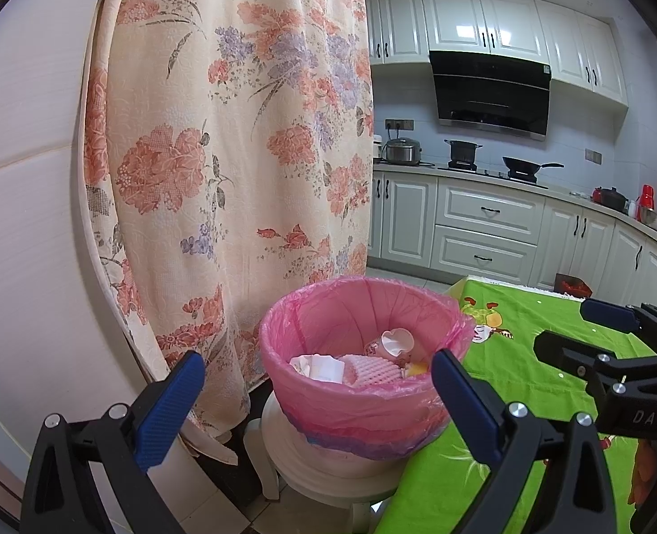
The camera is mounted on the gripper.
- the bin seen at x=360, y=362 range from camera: 34 cm
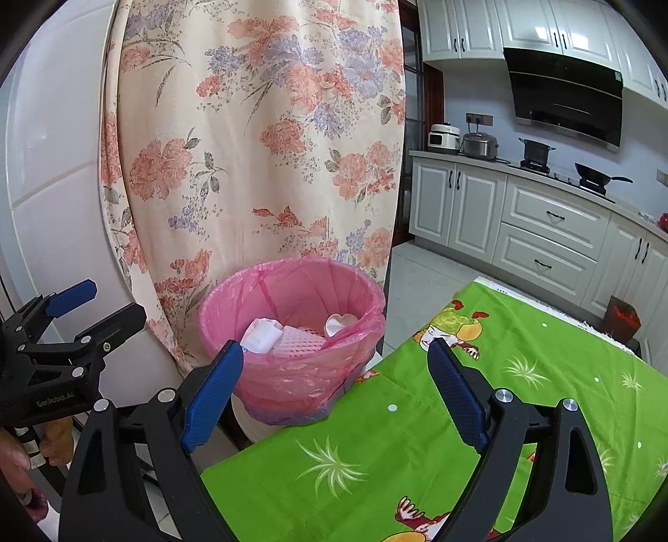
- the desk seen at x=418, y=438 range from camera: 22 cm
